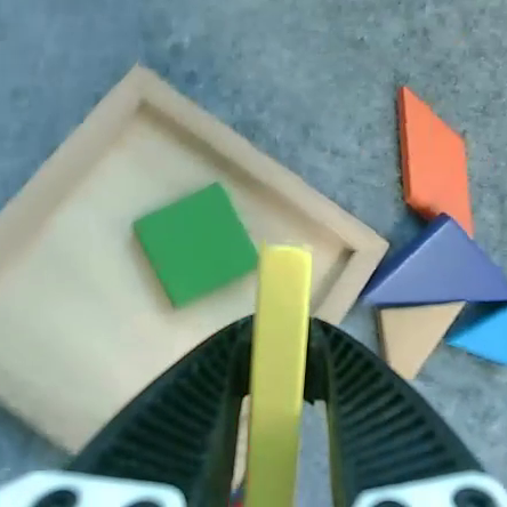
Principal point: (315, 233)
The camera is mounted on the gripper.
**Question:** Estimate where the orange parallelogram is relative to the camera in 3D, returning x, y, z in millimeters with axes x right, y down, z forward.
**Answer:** (48, -30, 208)

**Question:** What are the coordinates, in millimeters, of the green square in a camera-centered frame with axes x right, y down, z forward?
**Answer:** (-42, 4, 183)

